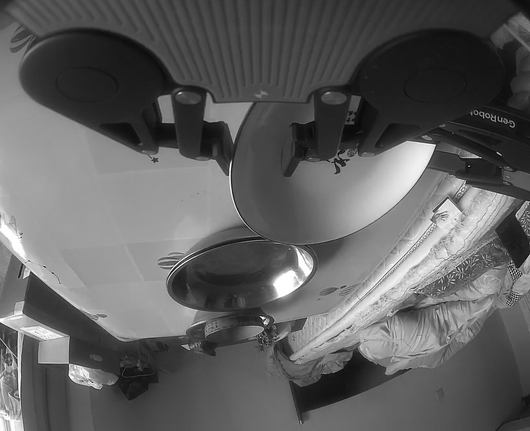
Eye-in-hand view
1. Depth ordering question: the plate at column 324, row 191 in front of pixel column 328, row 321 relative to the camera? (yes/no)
Yes.
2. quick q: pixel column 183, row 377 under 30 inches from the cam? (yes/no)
No.
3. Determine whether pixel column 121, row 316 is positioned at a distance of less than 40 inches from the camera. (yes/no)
Yes.
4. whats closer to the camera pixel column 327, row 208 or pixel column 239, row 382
Pixel column 327, row 208.
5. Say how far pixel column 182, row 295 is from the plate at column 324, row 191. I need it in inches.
9.1 inches.
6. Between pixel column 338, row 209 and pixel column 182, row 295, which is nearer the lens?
Pixel column 338, row 209.
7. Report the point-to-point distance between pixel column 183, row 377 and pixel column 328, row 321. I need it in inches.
52.7 inches.
